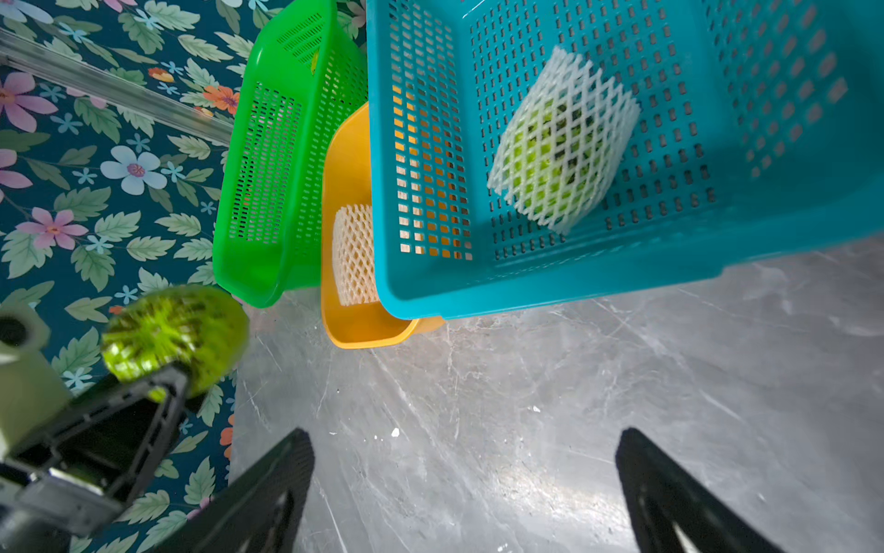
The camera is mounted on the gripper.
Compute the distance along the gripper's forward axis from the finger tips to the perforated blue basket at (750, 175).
125 mm
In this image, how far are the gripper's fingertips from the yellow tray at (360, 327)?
283 mm
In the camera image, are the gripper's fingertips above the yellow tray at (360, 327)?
no
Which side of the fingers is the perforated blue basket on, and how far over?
173 mm right
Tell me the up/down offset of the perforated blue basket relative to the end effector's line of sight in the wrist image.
52 mm up
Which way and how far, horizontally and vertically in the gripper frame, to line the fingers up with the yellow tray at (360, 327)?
111 mm left / 126 mm down
